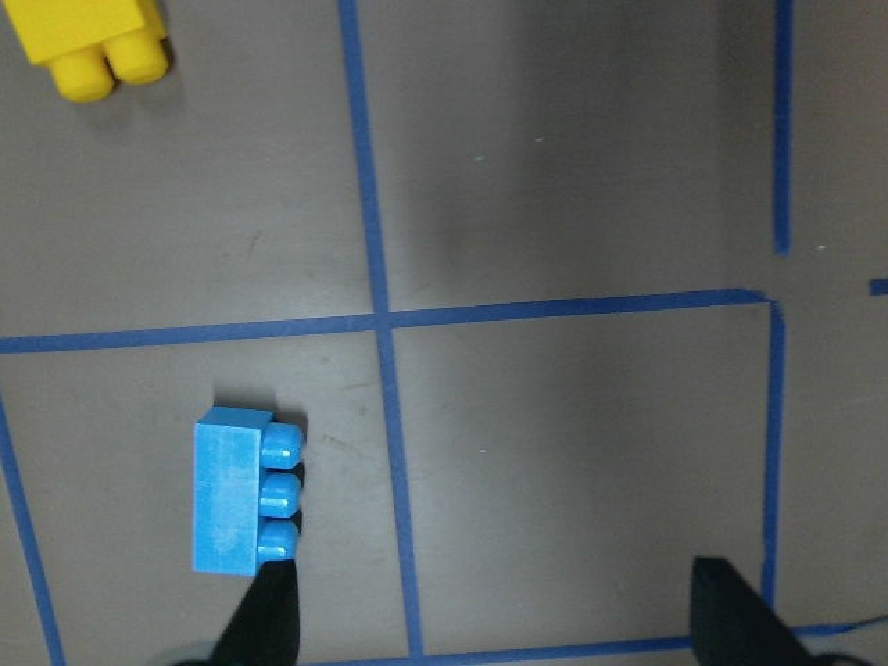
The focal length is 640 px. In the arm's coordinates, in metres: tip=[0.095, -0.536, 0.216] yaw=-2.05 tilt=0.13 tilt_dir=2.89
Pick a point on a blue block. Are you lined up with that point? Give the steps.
Blue block: at (244, 496)
Going straight down, the gripper lands at: (457, 346)
Offset right in the image ≈ -0.124 m
Offset up in the image ≈ -0.082 m
Image right, in the arm's axes = (cos(yaw), sin(yaw)) = (cos(-2.05), sin(-2.05)) = (-0.461, -0.887)
Image up, in the arm's axes = (-sin(yaw), cos(yaw)) = (0.887, -0.461)
Move = offset right * image right + offset up * image up = -0.124 * (-0.461, -0.887) + (-0.082) * (0.887, -0.461) = (-0.016, 0.148) m
New position = tip + move = (0.095, -0.536) + (-0.016, 0.148) = (0.079, -0.388) m
Distance to move = sqrt((-0.016)^2 + 0.148^2) = 0.149 m
Lined up (within 0.02 m)? 0.149 >= 0.02, so no
